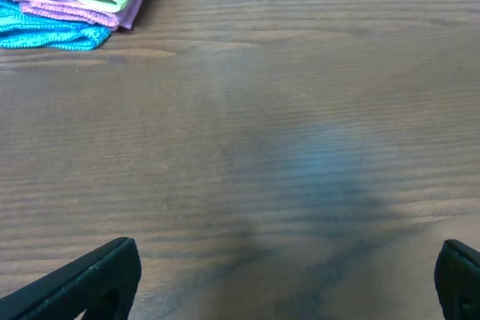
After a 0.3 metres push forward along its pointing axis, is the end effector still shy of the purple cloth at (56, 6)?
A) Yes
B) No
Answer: B
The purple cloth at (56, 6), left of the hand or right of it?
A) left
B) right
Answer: A
